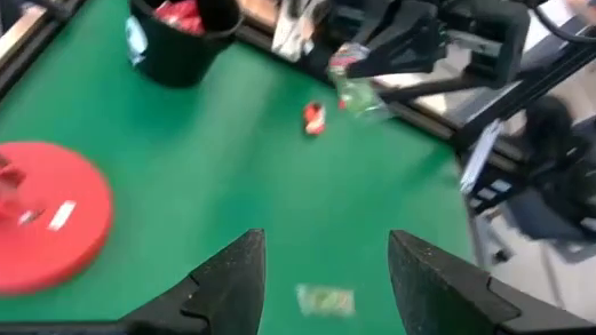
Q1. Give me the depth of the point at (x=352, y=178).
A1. Around 60.2 cm

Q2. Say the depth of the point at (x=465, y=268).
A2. Around 7.9 cm

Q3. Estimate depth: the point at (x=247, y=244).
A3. Around 9.2 cm

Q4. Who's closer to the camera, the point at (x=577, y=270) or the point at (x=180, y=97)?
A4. The point at (x=180, y=97)

